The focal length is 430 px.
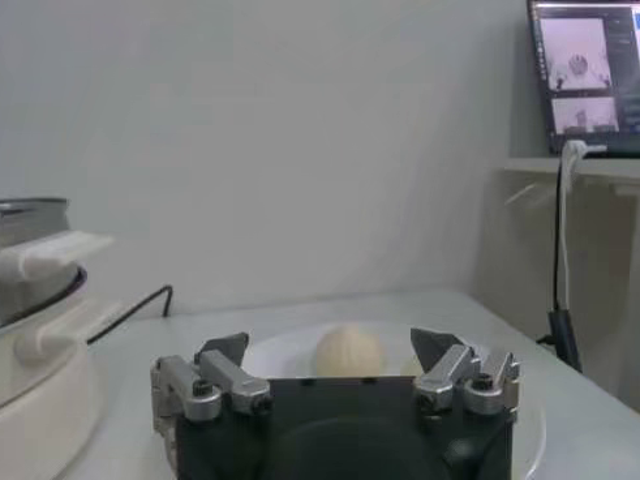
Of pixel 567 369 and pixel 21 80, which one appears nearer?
pixel 567 369

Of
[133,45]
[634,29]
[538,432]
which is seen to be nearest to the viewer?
[538,432]

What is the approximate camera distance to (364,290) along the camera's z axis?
0.75 meters

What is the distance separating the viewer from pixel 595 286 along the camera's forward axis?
29.93 inches

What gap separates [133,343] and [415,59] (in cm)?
61.0

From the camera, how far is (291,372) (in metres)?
0.49

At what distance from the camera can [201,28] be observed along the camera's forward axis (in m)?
0.63

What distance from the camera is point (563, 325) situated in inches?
21.00

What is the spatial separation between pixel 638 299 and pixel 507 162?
27.8 centimetres

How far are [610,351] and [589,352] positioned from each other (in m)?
0.03

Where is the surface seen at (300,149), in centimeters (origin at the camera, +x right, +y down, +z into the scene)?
(-3.1, -14.4, 68.8)

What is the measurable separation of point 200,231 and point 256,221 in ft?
0.30

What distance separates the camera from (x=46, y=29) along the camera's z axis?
0.59 m

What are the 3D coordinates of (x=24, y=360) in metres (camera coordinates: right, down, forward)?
(-0.212, 0.086, 0.303)

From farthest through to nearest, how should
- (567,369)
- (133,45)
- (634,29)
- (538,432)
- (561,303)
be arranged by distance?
(634,29) → (133,45) → (561,303) → (567,369) → (538,432)

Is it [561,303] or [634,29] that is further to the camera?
[634,29]

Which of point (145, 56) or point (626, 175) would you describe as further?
point (145, 56)

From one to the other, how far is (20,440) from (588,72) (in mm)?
844

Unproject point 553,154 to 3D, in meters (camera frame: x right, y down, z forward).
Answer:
(0.357, -0.130, 0.655)

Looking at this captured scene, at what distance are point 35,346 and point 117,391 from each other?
207 millimetres

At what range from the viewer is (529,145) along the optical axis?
0.76 m

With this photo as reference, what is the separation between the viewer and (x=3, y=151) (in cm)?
61.1

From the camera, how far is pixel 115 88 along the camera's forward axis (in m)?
0.62
